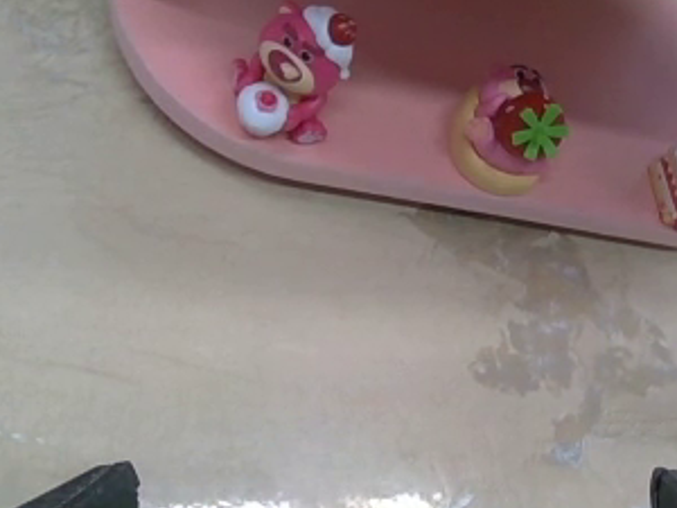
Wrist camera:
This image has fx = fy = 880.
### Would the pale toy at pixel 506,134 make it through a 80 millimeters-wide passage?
yes

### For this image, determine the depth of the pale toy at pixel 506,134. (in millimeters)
approximately 403 millimeters

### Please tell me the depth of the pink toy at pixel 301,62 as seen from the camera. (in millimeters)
approximately 361 millimeters

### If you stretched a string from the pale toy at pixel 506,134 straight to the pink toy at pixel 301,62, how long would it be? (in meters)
approximately 0.099 meters

